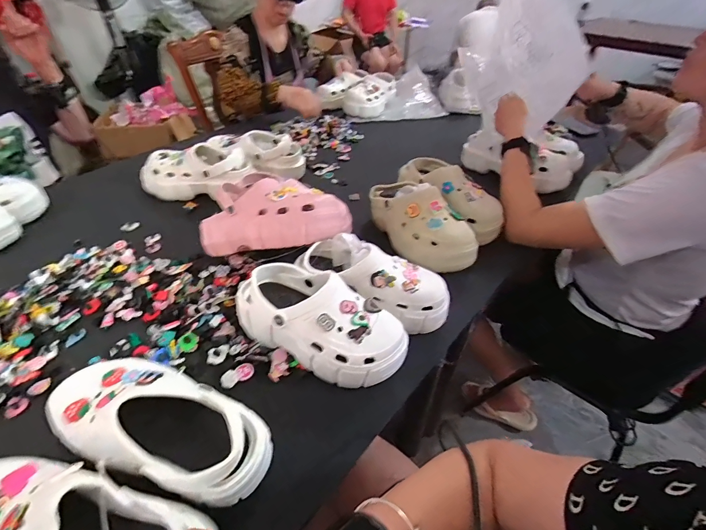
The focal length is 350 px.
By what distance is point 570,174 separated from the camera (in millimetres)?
896

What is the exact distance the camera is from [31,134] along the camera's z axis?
939 millimetres

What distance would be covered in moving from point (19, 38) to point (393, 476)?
4.392ft

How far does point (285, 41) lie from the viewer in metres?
1.302

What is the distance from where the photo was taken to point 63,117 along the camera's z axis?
1033mm

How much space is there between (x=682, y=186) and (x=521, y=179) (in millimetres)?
262

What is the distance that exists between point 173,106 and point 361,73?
60.14 inches

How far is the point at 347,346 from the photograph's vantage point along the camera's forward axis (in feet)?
1.464

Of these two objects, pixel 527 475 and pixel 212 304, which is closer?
pixel 527 475

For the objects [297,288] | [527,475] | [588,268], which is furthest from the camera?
[588,268]

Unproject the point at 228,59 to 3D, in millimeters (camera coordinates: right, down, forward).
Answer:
(-415, -688, 1168)

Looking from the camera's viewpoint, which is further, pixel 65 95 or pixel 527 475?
pixel 65 95

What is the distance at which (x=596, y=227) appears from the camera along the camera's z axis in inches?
23.75

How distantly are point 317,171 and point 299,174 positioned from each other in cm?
5.4

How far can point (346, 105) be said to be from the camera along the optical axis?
1.188 m

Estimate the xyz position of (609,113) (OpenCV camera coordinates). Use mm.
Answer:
(632, -374, 860)

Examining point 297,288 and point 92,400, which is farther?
point 297,288

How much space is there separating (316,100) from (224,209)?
717mm

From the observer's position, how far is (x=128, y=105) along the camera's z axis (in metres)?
2.245

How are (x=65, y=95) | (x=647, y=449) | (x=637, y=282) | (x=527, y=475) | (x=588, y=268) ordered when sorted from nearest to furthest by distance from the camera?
(x=527, y=475) < (x=637, y=282) < (x=588, y=268) < (x=65, y=95) < (x=647, y=449)

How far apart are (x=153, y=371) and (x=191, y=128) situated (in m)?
2.367

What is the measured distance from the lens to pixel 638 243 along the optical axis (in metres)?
0.606

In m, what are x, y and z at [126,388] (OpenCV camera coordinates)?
(-0.242, 0.132, 0.373)
